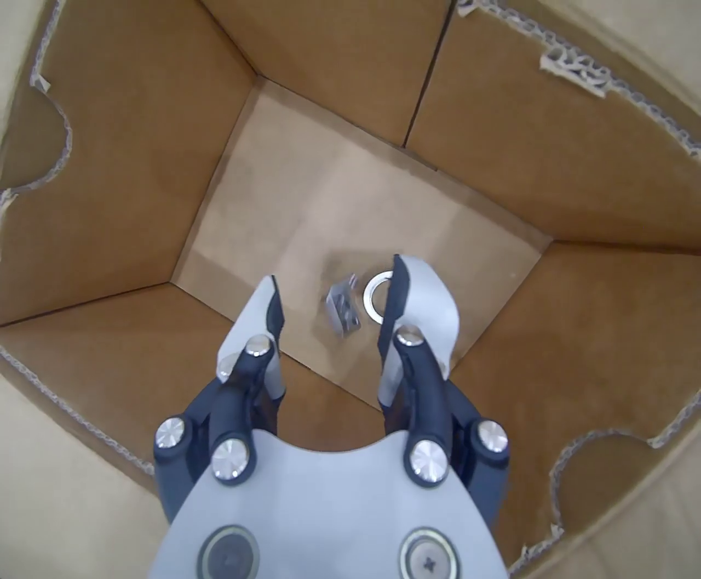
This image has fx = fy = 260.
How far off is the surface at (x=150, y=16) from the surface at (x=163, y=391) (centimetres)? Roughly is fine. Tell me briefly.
approx 21cm

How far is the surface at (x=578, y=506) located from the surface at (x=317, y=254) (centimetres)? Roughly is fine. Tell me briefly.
I get 22cm.

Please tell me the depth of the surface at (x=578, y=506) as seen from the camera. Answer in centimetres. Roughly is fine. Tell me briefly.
Roughly 10cm.

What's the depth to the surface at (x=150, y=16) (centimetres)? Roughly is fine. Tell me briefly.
I'd say 12cm.

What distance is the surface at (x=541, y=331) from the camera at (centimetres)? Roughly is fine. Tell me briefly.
I'd estimate 17cm.

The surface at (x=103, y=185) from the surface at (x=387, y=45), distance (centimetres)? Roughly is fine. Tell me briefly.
The distance is about 18cm.

